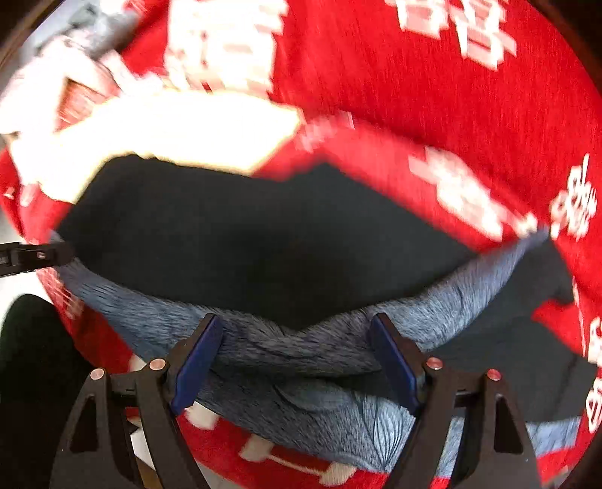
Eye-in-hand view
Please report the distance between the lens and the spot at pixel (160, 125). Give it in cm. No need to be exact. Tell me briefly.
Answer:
Roughly 35 cm.
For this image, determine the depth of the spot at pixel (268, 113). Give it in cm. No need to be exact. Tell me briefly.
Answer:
About 38 cm.
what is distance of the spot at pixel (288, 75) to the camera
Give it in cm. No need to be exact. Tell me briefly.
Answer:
About 35 cm.
